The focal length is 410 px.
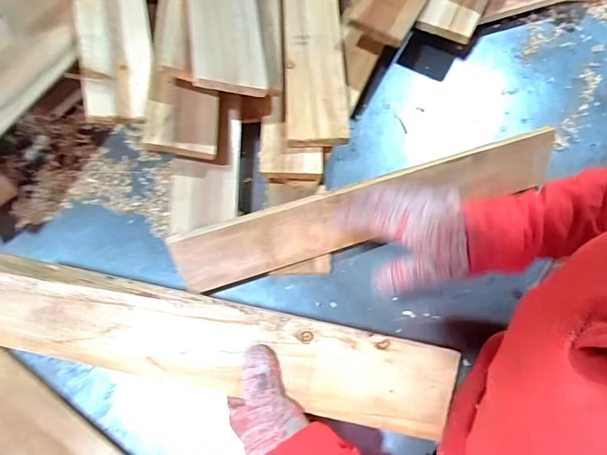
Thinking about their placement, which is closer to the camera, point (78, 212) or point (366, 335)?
point (366, 335)

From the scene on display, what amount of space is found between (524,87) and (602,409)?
22.45 inches

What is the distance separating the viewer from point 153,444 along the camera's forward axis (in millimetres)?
466

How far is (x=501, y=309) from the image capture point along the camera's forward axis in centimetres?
50.9

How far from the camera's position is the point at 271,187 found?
557mm

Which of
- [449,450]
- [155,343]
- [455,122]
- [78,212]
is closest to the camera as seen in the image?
[155,343]

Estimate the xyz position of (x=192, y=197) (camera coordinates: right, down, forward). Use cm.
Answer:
(-13.2, -3.6, 48.3)

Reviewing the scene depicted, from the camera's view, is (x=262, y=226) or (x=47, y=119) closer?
(x=262, y=226)

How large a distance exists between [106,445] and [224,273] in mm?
230

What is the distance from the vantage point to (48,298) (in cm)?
35.8

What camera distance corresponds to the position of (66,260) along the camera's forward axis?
52.1 centimetres

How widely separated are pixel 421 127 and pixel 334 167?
0.15 meters

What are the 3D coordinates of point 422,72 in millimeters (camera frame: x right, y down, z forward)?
(186, -243, 637)

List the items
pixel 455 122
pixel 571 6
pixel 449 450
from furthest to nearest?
pixel 571 6
pixel 455 122
pixel 449 450

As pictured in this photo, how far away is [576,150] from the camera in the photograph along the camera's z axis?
582mm

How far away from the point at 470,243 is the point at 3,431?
1.729ft

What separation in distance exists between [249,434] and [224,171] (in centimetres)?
30.4

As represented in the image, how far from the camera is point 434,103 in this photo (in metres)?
0.61

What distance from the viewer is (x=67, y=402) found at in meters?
0.47

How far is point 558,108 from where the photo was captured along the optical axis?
0.61 meters

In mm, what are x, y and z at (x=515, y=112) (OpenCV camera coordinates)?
(316, -171, 605)

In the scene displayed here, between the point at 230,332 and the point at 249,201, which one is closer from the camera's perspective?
the point at 230,332

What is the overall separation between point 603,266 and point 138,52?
19.77 inches
